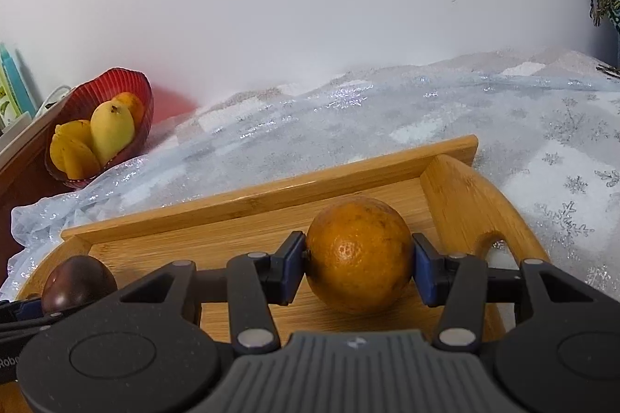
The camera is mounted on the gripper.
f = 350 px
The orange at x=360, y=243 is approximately 1.5 inches in width.
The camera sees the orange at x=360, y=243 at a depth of 4.6 inches.
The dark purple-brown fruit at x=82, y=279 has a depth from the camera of 6.1 inches.
